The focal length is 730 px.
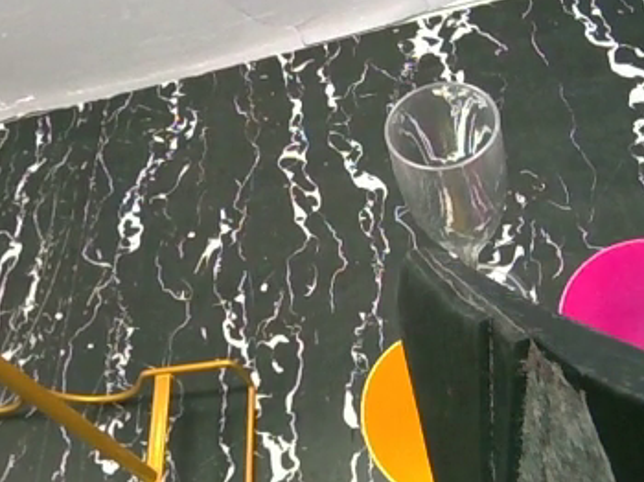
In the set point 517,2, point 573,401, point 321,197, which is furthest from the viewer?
point 517,2

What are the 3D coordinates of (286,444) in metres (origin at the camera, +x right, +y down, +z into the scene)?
(-0.026, 0.139, 0.511)

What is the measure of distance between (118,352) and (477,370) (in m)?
0.510

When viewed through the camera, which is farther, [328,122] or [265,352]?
[328,122]

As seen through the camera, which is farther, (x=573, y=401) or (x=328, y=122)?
(x=328, y=122)

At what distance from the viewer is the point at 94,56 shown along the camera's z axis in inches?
28.61

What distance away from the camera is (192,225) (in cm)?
62.7

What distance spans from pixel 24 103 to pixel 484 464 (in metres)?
0.770

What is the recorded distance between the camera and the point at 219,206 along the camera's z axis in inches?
24.82

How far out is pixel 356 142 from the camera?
627mm

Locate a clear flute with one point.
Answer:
(446, 157)

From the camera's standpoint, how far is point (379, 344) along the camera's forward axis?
0.531 metres

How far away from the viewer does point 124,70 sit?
74.6 cm

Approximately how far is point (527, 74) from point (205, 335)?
0.340 meters

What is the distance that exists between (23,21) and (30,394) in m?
0.478

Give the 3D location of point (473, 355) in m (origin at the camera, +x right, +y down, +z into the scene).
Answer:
(0.022, 0.017, 0.114)

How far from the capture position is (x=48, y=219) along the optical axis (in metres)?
0.676

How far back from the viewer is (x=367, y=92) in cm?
65.2
